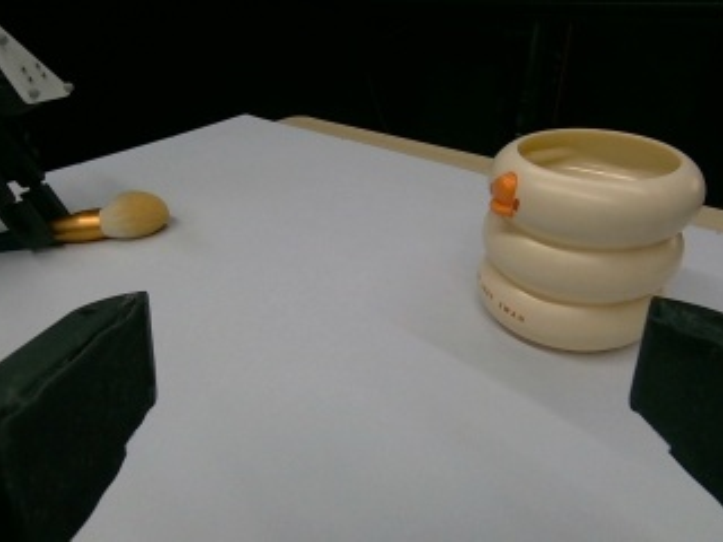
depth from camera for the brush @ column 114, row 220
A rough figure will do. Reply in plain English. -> That's 39 centimetres.
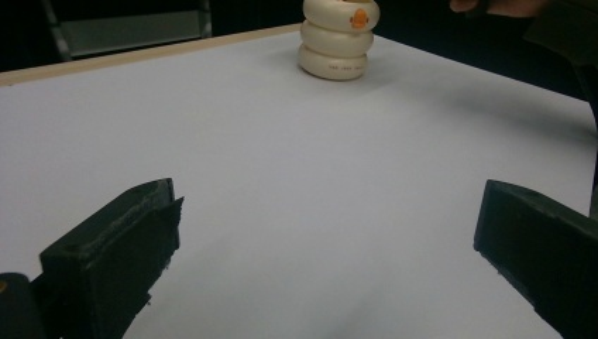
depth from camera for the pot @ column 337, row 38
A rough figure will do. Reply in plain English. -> That's 39 centimetres.
